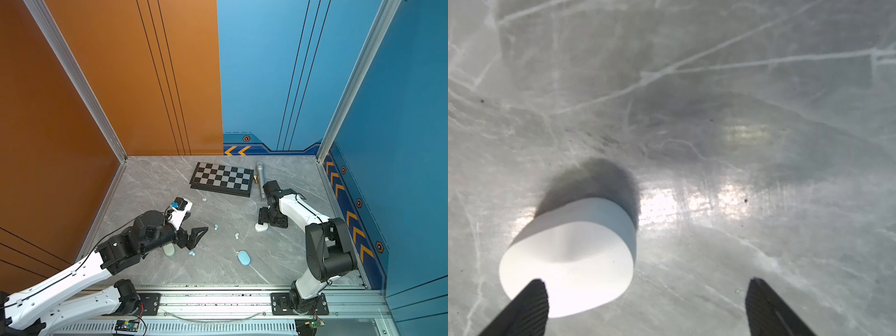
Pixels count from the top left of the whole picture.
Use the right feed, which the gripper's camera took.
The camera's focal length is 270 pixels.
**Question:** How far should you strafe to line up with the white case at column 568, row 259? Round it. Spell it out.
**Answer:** Left three centimetres

